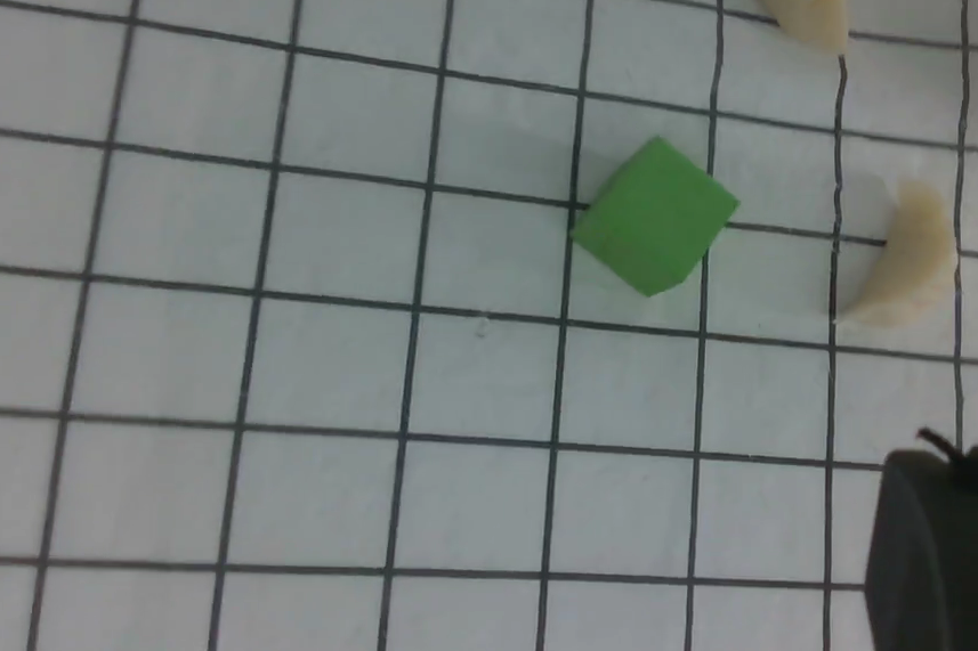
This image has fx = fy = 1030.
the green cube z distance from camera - 12 inches
